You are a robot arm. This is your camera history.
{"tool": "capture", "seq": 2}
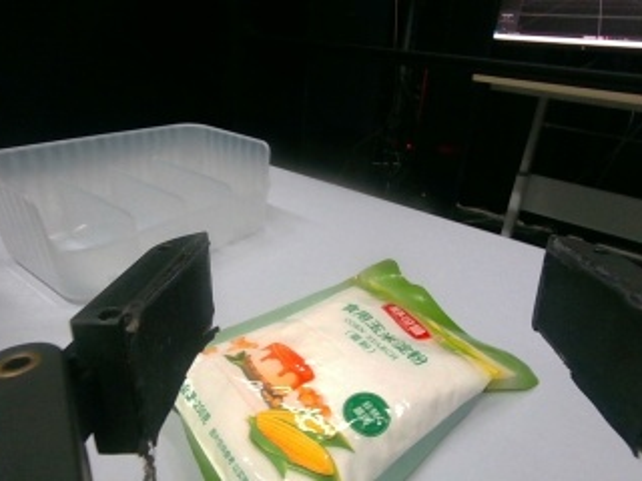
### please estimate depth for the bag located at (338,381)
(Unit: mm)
About 247 mm

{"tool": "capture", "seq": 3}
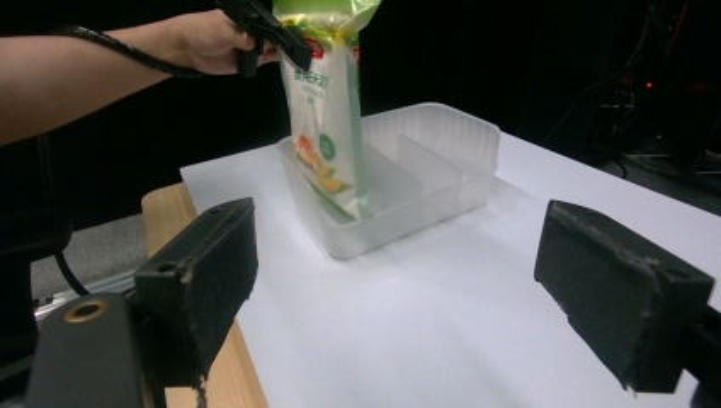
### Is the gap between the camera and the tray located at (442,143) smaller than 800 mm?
Yes

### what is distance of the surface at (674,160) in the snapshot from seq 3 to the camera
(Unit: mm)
About 1727 mm

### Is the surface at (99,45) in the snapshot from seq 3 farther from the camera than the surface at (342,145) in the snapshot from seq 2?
No

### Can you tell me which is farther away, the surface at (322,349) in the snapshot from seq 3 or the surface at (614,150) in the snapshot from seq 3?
The surface at (614,150) in the snapshot from seq 3

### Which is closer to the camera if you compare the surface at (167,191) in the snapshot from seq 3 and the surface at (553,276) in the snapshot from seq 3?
The surface at (553,276) in the snapshot from seq 3

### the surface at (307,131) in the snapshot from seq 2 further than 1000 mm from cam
Yes

